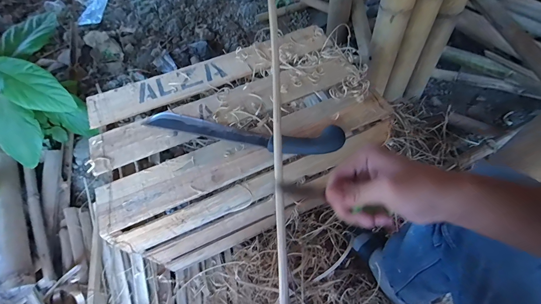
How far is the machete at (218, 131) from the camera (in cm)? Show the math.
Edges: (143, 123), (346, 139)
True size ~ 39.6 cm
Size in the image = sqrt((346 - 143)**2 + (139 - 123)**2) = 204 px
Focal length ~ 270 px
Depth = focal length * true size / size in the image = 270 * 39.6 / 204 = 52.4 cm
